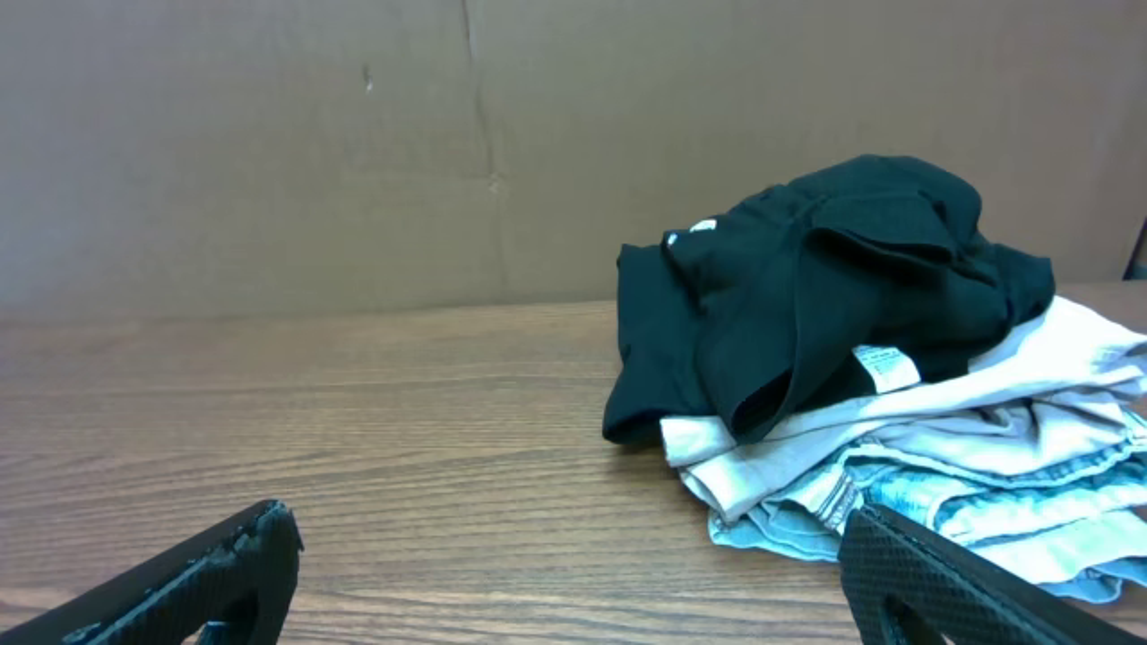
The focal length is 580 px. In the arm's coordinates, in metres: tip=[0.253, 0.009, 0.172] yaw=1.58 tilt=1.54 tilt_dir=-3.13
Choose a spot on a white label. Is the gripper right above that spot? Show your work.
White label: pixel (886, 361)
Going straight down, the gripper lands: below the picture
Offset right in the picture: about 0.166 m
Offset up in the picture: about 0.205 m
Picture right, in the arm's axes = (cos(yaw), sin(yaw)) = (cos(1.58), sin(1.58)) = (-0.009, 1.000)
Picture up, in the arm's axes = (-sin(yaw), cos(yaw)) = (-1.000, -0.009)
Move = offset right * picture right + offset up * picture up = 0.166 * (-0.009, 1.000) + 0.205 * (-1.000, -0.009) = (-0.206, 0.164) m
Target = tip + move = (0.253, 0.009) + (-0.206, 0.164) = (0.047, 0.173) m
Distance to move = sqrt((-0.206)^2 + 0.164^2) = 0.263 m
Lined up (within 0.02 m)? 0.263 >= 0.02, so no
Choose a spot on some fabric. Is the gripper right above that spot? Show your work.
Fabric: pixel (846, 262)
Going straight down, the gripper lands: below the picture
Offset right in the picture: about 0.138 m
Offset up in the picture: about 0.211 m
Picture right, in the arm's axes = (cos(yaw), sin(yaw)) = (cos(1.58), sin(1.58)) = (-0.009, 1.000)
Picture up, in the arm's axes = (-sin(yaw), cos(yaw)) = (-1.000, -0.009)
Move = offset right * picture right + offset up * picture up = 0.138 * (-0.009, 1.000) + 0.211 * (-1.000, -0.009) = (-0.212, 0.136) m
Target = tip + move = (0.253, 0.009) + (-0.212, 0.136) = (0.041, 0.145) m
Distance to move = sqrt((-0.212)^2 + 0.136^2) = 0.252 m
Lined up (within 0.02 m)? 0.252 >= 0.02, so no
